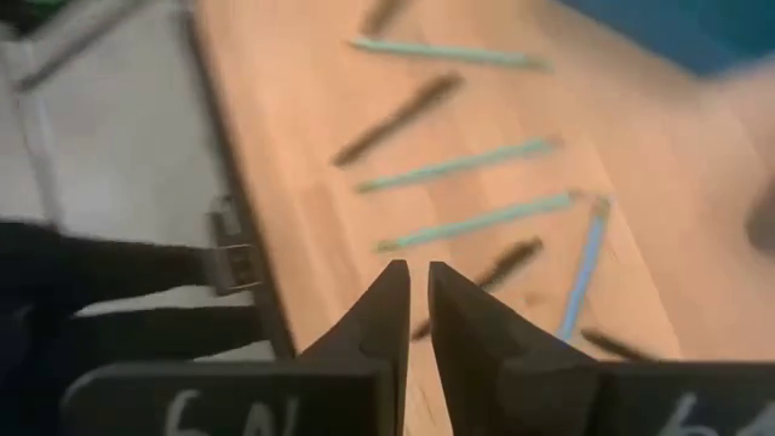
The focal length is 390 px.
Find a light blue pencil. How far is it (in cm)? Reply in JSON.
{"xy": [537, 145], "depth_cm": 32.8}
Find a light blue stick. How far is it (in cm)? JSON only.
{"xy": [590, 253], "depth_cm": 31.4}
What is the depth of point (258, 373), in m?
0.033
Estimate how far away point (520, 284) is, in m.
0.334
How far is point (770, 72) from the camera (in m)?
0.272
